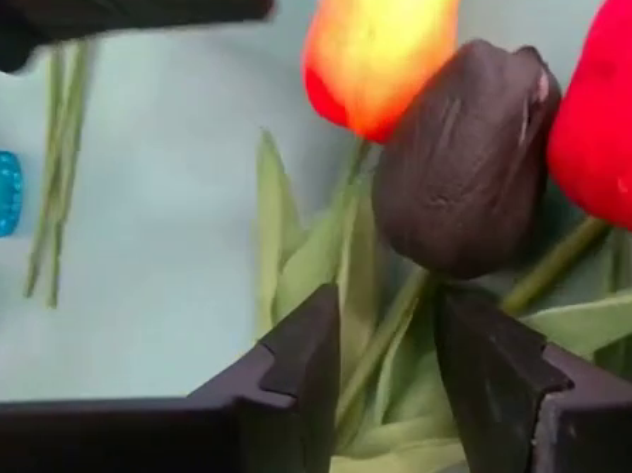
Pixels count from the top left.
Prompt: In this frame rotated by 180 degrees, is the leaf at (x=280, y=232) to the left or right of the dark tulip at (x=460, y=182)?
Response: right

Prompt: Approaching the dark tulip at (x=460, y=182) to sweep it over to the leaf: come at it from the right or left, in camera terms?
Response: right

Prompt: If this photo were turned upside down, which would then appear higher in it: the orange tulip at (x=381, y=34) or the leaf?
Response: the leaf

Prompt: If the dark tulip at (x=460, y=182) and the leaf swapped places, would the dark tulip at (x=460, y=182) end up farther from the camera than it is now?
Response: yes

Prompt: After exchanging the positions of the orange tulip at (x=381, y=34) and the leaf, would the camera see the leaf as the nearer of the two?
Response: yes

